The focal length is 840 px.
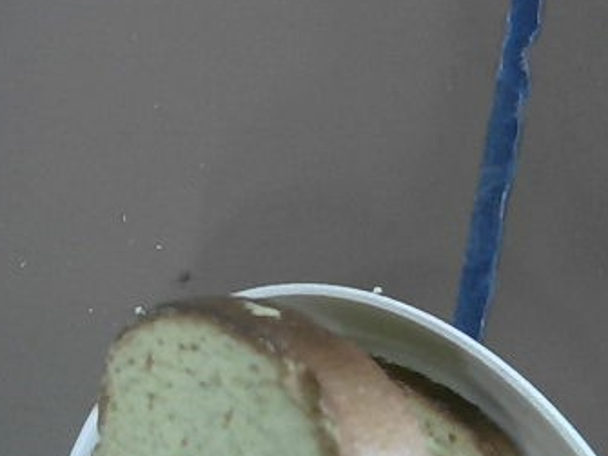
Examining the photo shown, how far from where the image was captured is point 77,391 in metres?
0.323

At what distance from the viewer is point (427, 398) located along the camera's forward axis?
0.220 metres

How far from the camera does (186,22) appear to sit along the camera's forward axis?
0.309 m

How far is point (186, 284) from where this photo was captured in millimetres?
298

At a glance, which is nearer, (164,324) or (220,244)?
(164,324)

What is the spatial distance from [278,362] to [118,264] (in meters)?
0.158

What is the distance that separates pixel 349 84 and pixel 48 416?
0.178 metres

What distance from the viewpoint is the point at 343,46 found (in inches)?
10.65

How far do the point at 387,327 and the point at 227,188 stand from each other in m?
0.090

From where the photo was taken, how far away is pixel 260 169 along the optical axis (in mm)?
285

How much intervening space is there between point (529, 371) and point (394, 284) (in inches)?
1.82

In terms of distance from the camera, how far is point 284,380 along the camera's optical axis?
0.172m

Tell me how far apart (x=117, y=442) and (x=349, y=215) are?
103mm

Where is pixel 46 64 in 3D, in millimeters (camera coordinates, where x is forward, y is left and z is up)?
(349, 109, 69)

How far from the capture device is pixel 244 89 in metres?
0.291

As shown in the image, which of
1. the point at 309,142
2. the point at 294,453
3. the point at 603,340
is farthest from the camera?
the point at 309,142

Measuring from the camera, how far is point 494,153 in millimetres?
241

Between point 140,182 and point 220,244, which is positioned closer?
point 220,244

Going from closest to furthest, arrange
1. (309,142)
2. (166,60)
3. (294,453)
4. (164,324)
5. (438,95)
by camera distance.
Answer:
(294,453) → (164,324) → (438,95) → (309,142) → (166,60)

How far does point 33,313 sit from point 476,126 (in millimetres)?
197

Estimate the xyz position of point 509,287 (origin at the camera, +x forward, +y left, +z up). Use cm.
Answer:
(23.6, -5.7, -1.7)

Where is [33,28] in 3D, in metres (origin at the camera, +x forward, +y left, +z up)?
(0.355, 0.117, 0.086)

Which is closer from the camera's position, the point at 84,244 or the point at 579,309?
the point at 579,309
